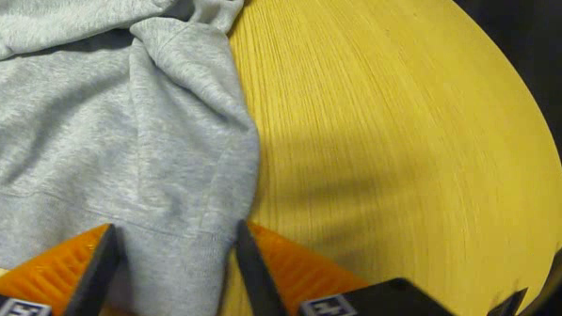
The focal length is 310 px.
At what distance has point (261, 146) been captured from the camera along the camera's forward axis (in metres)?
0.193

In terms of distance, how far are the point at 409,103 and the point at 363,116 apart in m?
0.057

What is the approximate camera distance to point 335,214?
0.587 ft

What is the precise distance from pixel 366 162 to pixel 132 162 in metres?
0.150

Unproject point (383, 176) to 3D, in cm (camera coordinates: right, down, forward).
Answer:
(7.2, 1.7, 20.2)

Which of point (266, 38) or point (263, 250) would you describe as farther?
point (266, 38)

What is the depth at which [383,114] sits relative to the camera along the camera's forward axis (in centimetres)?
23.4

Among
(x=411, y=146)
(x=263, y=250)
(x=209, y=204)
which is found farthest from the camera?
(x=411, y=146)

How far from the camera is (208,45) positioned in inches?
7.92

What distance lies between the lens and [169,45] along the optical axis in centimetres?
18.6

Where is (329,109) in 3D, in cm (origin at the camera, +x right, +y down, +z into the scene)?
(3.7, -3.9, 22.4)

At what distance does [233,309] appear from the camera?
133 mm

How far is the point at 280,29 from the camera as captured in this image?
272mm

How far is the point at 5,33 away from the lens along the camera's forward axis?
0.492 ft

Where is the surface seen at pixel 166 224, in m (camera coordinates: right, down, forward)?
(-0.053, 0.038, 0.137)

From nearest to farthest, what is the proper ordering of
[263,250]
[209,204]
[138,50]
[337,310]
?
[337,310], [263,250], [209,204], [138,50]

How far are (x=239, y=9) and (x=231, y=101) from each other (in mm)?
150

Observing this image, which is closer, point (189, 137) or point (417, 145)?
point (189, 137)

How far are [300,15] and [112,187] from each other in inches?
10.71

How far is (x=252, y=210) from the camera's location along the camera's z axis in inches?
6.59

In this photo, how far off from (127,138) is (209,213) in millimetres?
69

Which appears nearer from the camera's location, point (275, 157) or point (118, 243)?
point (118, 243)

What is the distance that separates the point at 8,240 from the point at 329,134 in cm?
21.0
